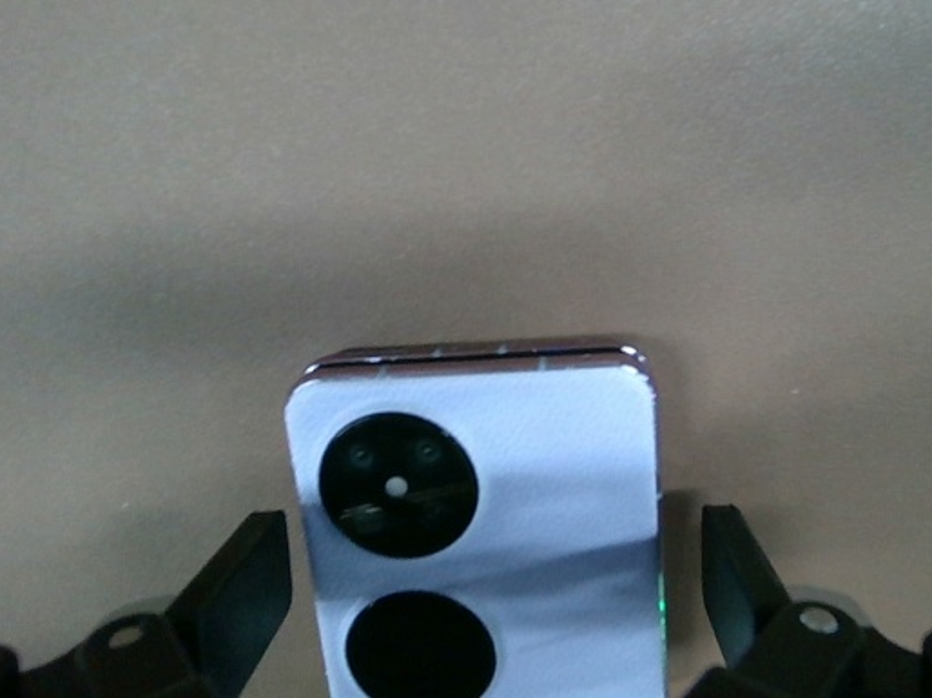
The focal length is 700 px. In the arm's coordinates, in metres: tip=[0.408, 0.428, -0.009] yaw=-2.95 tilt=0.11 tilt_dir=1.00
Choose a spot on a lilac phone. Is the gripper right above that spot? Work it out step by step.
Lilac phone: pixel (475, 524)
Where the gripper would land: (496, 521)
Error right in the image ≈ 0.000 m
Error up in the image ≈ 0.015 m
Image right, in the arm's axes = (cos(yaw), sin(yaw)) = (cos(-2.95), sin(-2.95)) = (-0.982, -0.190)
Image up, in the arm's axes = (-sin(yaw), cos(yaw)) = (0.190, -0.982)
Move = error right × image right + error up × image up = 0.000 × (-0.982, -0.190) + 0.015 × (0.190, -0.982) = (0.003, -0.015) m
Target = tip + move = (0.408, 0.428) + (0.003, -0.015) = (0.411, 0.413) m
Distance to move = √(0.003² + (-0.015)²) = 0.015 m
Lined up (within 0.02 m)? 0.015 < 0.02, so yes
